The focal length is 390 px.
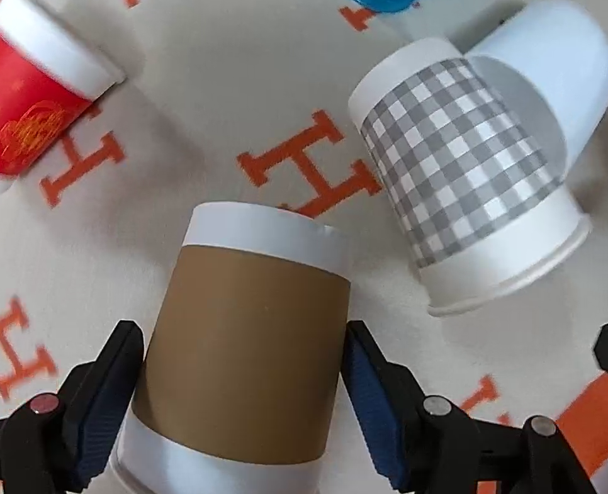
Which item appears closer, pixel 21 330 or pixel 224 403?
pixel 224 403

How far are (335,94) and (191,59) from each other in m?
0.070

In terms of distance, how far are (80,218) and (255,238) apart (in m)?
0.108

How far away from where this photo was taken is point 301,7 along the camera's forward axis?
168 millimetres

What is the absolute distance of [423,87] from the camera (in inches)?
4.56

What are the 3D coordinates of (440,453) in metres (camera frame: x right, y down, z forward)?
(0.030, 0.041, 0.068)

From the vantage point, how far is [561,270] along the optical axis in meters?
0.175

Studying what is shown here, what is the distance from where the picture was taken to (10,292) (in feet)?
0.495

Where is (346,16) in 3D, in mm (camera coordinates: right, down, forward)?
(26, -115, 170)

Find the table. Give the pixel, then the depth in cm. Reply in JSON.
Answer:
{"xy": [175, 13], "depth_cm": 16.3}

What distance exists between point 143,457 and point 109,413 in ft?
0.051

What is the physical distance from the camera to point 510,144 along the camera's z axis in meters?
0.109

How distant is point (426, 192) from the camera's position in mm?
120

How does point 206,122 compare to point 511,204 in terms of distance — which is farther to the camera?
point 206,122

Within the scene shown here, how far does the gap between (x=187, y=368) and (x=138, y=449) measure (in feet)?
0.091

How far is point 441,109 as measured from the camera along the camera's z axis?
0.373 ft

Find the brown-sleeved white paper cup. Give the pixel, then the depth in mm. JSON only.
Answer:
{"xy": [238, 359], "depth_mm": 89}

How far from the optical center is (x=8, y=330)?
0.150 meters

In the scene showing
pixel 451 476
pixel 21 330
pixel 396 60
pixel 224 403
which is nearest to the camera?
pixel 451 476
